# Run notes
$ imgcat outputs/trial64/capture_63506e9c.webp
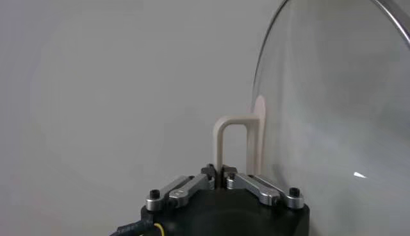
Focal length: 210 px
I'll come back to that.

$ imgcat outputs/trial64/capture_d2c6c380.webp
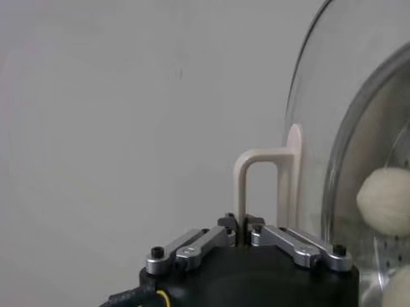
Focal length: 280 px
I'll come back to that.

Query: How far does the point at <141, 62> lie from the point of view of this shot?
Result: 20.7in
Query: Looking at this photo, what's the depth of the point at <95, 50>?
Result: 20.9in
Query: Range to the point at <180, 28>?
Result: 20.3in
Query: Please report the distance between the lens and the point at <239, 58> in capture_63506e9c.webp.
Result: 21.1in
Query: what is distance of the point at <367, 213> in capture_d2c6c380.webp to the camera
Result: 11.5in
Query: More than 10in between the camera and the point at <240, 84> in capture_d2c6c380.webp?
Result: Yes
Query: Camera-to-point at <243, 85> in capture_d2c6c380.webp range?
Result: 20.3in
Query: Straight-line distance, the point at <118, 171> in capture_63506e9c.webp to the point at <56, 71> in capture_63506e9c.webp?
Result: 12.3in
